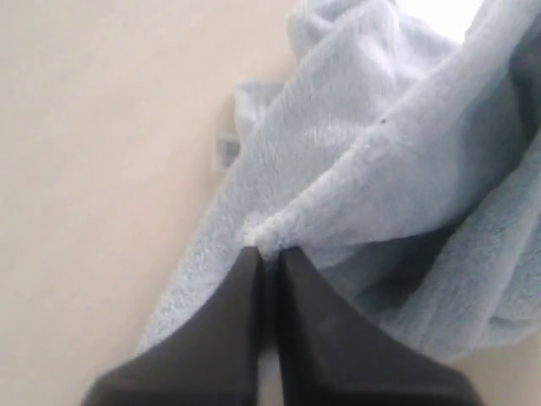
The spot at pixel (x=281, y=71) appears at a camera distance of 32.4 cm.
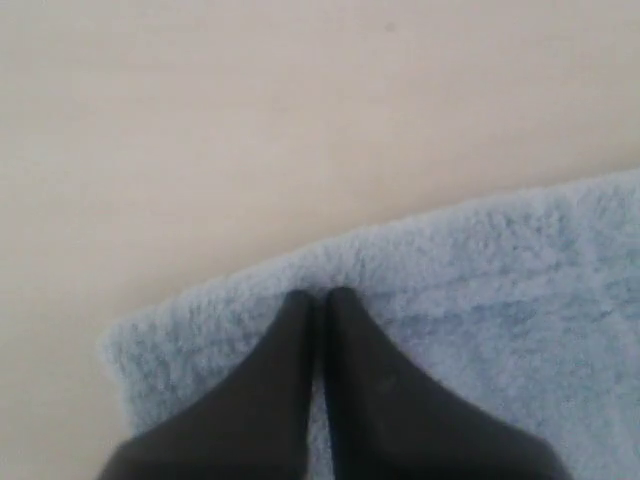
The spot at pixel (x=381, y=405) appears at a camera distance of 6.7 cm.
